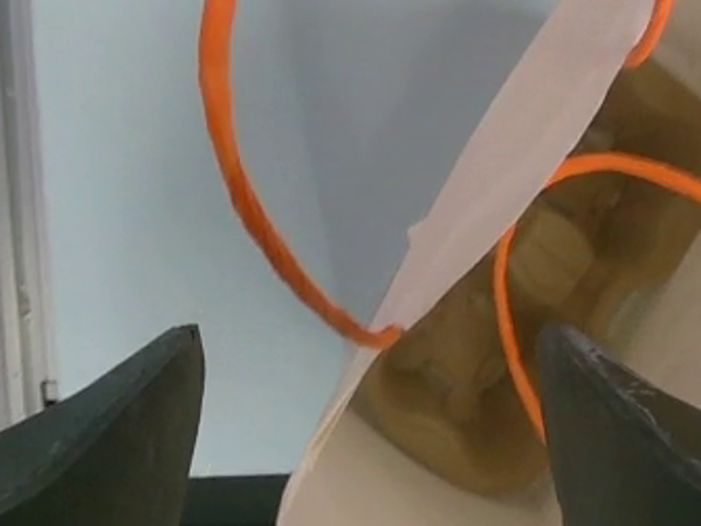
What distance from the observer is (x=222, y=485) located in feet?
1.493

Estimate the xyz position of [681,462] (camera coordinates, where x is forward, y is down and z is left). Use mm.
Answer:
(82, 20, -34)

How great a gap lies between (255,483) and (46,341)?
139mm

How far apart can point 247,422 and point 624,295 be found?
8.18 inches

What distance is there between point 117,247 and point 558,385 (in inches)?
13.65

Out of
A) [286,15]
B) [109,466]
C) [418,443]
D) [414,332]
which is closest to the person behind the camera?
[109,466]

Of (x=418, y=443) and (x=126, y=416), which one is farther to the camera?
(x=418, y=443)

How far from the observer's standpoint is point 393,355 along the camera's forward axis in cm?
38.3

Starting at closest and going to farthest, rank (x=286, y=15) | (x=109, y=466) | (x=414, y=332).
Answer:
(x=109, y=466)
(x=414, y=332)
(x=286, y=15)

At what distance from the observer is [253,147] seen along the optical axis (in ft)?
1.405

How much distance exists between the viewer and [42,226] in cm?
44.2

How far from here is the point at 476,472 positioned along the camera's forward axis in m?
0.356

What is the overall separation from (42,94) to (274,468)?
237mm

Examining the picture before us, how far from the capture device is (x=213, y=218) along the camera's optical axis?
433 millimetres

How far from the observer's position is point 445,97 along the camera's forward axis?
41.8 cm

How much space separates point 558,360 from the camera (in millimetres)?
133

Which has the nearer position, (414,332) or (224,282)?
(414,332)

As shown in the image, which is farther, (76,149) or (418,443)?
(76,149)

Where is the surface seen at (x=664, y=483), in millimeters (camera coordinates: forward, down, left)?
(84, 23, -33)

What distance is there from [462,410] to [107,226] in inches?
8.29

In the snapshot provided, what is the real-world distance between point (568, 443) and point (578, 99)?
0.272 ft

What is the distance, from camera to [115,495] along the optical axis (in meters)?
0.100

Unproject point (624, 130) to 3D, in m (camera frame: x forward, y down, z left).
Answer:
(0.386, -0.065, -0.134)
